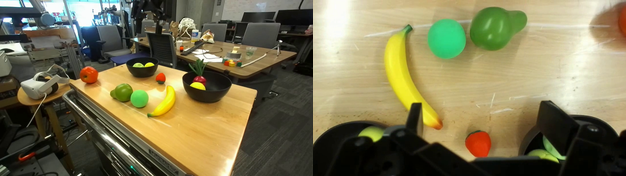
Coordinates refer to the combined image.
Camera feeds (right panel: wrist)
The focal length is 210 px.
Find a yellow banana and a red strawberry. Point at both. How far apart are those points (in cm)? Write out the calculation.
Yellow banana: pixel (400, 77), depth ~ 34.1 cm
Red strawberry: pixel (478, 144), depth ~ 35.9 cm
Difference across the image ~ 17.0 cm
Depth difference = 35.9 - 34.1 = 1.8 cm
Distance = sqrt(difference across the image**2 + depth difference**2) = sqrt(17.0**2 + 1.8**2) = 17.1 cm
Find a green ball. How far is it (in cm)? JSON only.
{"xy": [446, 39], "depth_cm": 31.1}
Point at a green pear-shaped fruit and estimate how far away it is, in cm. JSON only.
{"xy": [492, 28], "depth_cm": 29.6}
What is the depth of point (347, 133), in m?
0.363
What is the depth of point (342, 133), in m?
0.359
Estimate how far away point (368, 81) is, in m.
0.385
